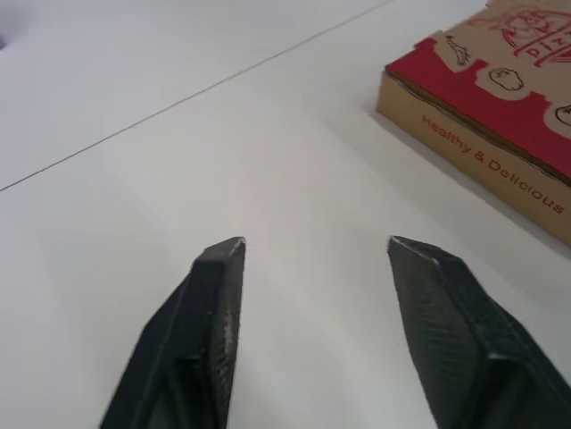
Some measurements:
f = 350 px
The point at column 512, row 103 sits 8.9 in from the camera.
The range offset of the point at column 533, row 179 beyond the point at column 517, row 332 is 5.8 in.
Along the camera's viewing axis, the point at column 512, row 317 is 2.5 in out.
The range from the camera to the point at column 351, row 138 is 10.7 in.
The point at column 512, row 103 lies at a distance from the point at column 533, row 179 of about 2.1 in.
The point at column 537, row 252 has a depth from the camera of 8.4 in.
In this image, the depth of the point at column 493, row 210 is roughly 9.1 in.
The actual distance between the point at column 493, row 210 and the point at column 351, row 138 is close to 4.4 in.
